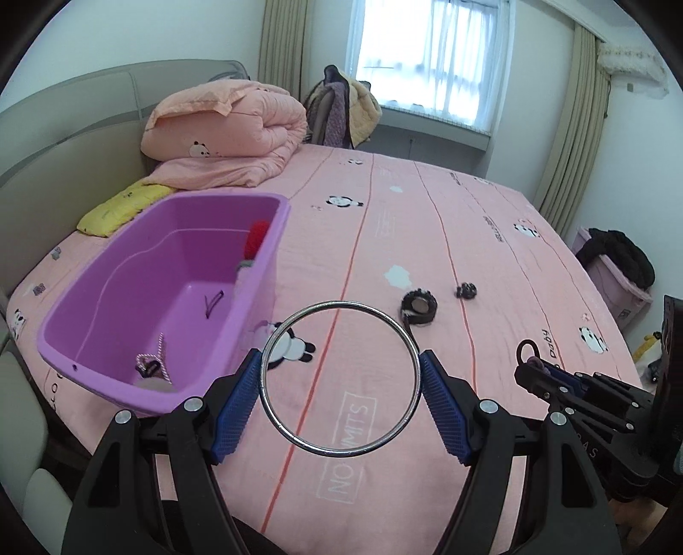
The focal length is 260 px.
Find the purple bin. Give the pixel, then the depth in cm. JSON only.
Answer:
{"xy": [265, 273], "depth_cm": 25.2}

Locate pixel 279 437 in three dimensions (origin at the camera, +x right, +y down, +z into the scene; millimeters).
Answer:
(-79, 192, 283)

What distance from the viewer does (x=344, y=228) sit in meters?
0.709

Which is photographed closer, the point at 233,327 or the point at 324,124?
the point at 233,327

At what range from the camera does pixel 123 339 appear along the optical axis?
28.1 cm

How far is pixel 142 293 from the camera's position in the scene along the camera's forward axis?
1.097 feet

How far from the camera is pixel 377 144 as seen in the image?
2.619m

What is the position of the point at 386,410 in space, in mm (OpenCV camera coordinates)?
(61, 173, 328)

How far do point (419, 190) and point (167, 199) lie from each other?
963mm

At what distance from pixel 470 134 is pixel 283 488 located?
9.201 feet

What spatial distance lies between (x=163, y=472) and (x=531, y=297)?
81.9cm

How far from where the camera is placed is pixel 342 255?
0.607 m

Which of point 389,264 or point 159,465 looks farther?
point 389,264

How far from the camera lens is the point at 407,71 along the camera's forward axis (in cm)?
204.1

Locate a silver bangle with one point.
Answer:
(273, 342)

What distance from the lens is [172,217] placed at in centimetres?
39.3

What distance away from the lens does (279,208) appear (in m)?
0.354

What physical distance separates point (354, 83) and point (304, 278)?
1617 mm

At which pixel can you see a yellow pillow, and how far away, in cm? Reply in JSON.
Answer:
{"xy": [124, 205], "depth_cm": 67.3}

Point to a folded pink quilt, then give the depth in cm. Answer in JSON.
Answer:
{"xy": [226, 137], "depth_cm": 79.1}

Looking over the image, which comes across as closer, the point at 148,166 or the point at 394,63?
the point at 148,166
